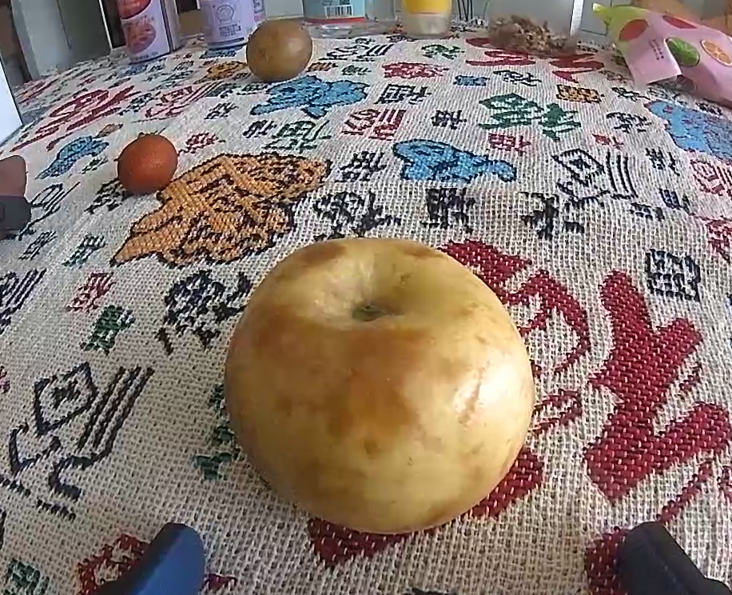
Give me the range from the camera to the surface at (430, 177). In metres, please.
0.218 m
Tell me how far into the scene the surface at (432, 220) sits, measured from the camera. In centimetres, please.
19.1 cm
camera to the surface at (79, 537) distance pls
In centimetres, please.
10.8 cm
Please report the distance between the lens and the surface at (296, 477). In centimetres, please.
8.6 cm
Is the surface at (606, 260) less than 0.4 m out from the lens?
yes
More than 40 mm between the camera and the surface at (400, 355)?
yes
